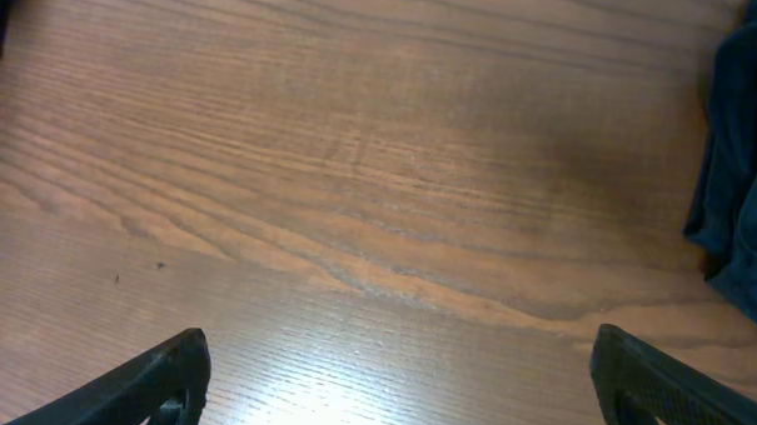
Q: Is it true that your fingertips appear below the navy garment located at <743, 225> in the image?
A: yes
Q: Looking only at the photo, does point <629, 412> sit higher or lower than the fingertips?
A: lower
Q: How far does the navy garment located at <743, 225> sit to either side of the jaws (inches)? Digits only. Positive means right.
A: 8.0
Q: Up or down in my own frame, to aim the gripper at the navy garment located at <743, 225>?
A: down
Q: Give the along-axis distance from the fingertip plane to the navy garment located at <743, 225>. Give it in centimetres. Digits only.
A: 14.1
